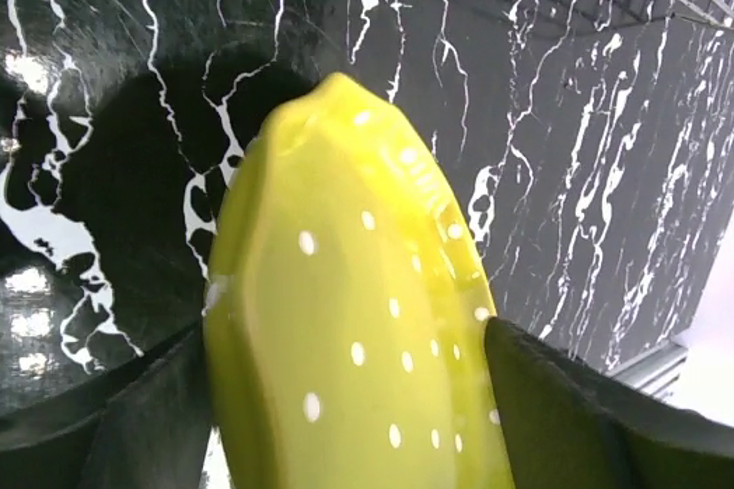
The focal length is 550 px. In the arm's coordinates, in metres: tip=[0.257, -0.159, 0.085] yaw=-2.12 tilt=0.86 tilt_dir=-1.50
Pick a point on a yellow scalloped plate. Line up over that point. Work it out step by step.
Yellow scalloped plate: pixel (356, 414)
Spot straight below the gripper: (217, 247)
Error right in the picture ≈ -0.011 m (measured in the arm's xy plane; from this camera angle, the point appears right of the landing spot)
Error up in the picture ≈ -0.016 m
Picture right, in the arm's axes = (cos(yaw), sin(yaw)) = (cos(-2.12), sin(-2.12)) = (-0.522, -0.853)
Picture up, in the arm's axes = (-sin(yaw), cos(yaw)) = (0.853, -0.522)
Move = error right × picture right + error up × picture up = -0.011 × (-0.522, -0.853) + (-0.016) × (0.853, -0.522) = (-0.008, 0.018) m
New position = tip + move = (0.257, -0.159) + (-0.008, 0.018) = (0.249, -0.141) m
Distance to move = √((-0.008)² + 0.018²) = 0.01970 m
Lined up before moving (within 0.02 m)? 0.01970 < 0.02, so yes
